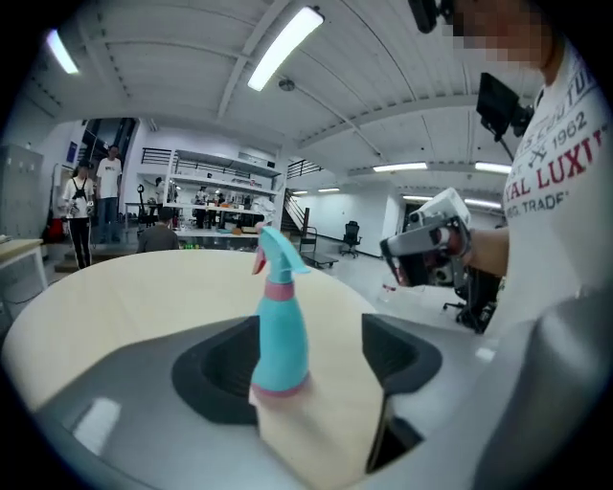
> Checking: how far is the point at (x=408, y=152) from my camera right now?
2.53 meters.
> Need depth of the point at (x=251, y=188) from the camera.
2.29 meters.
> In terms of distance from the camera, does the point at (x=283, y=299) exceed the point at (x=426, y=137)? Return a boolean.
False
